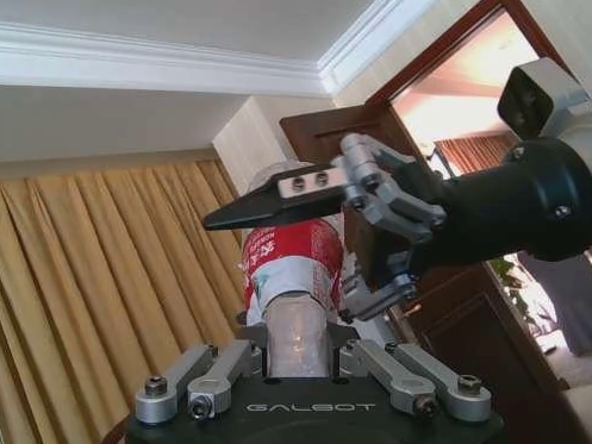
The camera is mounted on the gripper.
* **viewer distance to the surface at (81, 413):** 2007 mm.
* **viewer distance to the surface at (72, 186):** 2497 mm.
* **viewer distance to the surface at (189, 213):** 2934 mm.
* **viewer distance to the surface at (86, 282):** 2294 mm.
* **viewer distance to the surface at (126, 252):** 2505 mm.
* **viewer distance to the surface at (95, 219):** 2491 mm.
